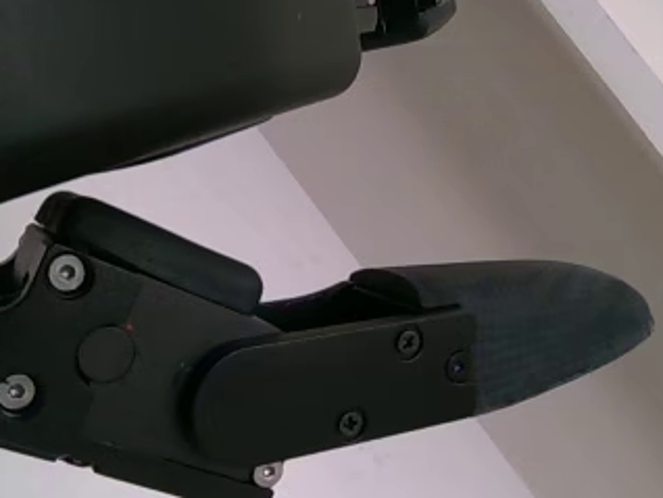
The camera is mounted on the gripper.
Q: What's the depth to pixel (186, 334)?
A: about 8.0 cm
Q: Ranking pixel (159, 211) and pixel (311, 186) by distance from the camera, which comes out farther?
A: pixel (311, 186)
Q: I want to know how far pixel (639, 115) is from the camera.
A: about 36.6 cm
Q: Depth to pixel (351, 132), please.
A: about 43.9 cm
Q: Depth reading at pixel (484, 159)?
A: about 42.1 cm
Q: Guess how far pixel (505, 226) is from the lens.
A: about 42.4 cm
